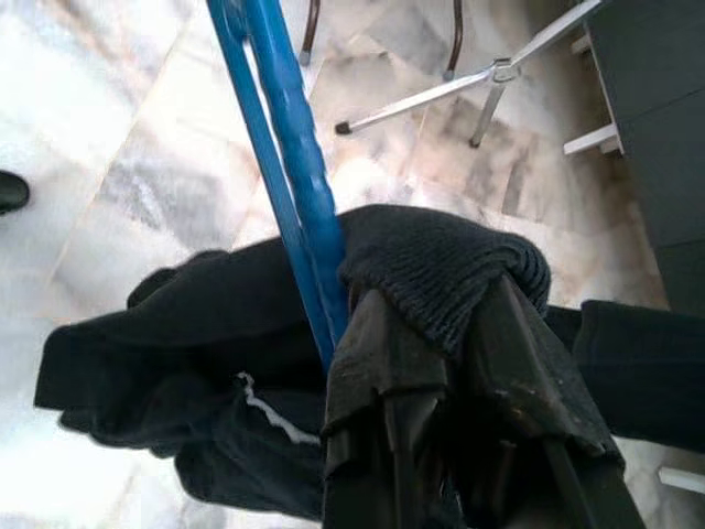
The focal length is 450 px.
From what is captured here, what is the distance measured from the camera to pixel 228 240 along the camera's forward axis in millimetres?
828

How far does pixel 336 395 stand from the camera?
0.200 feet

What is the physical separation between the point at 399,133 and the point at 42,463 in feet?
3.076

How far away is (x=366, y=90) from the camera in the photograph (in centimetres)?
105.7

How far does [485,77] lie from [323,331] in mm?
898

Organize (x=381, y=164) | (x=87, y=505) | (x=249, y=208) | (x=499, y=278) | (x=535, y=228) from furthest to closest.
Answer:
(x=535, y=228)
(x=381, y=164)
(x=249, y=208)
(x=87, y=505)
(x=499, y=278)

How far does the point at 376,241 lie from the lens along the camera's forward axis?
0.277 feet

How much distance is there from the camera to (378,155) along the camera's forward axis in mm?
1042

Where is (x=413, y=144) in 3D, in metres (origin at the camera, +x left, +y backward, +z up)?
(-0.145, -1.106, 0.285)

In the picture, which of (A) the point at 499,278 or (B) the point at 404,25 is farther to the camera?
(B) the point at 404,25

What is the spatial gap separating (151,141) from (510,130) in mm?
992

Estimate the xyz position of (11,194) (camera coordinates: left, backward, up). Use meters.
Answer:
(0.512, -0.659, 0.097)

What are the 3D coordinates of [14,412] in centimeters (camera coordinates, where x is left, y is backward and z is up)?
(49.1, -63.9, -22.0)

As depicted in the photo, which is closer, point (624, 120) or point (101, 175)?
point (101, 175)

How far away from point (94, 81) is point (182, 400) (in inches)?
30.49

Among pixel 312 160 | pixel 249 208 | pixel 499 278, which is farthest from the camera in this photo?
pixel 249 208

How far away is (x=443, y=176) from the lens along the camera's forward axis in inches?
44.82

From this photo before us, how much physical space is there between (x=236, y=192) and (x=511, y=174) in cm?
81.2

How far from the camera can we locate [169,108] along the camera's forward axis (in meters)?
0.819

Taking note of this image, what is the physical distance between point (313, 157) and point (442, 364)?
0.079 metres

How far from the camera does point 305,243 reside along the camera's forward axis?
0.122 meters

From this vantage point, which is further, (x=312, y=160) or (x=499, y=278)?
(x=312, y=160)

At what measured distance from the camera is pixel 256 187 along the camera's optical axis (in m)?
0.871
